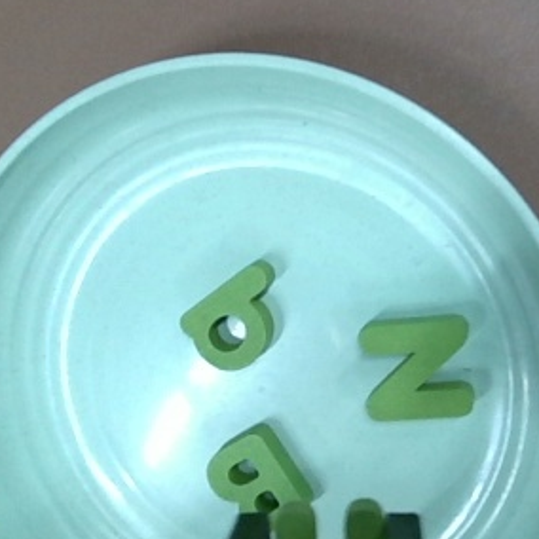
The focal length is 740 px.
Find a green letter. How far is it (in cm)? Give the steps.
Pixel: (429, 340)
Opposite edges: (412, 319), (421, 418)
Apparent span = √((421 − 412)² + (418 − 319)²) = 99 px
Real span ≈ 3.0 cm
Distance = focal length × real span ÷ apparent span = 740 × 3.0 ÷ 99 = 22.4 cm
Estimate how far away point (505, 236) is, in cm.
19.6
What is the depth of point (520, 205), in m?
0.182
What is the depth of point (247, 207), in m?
0.220
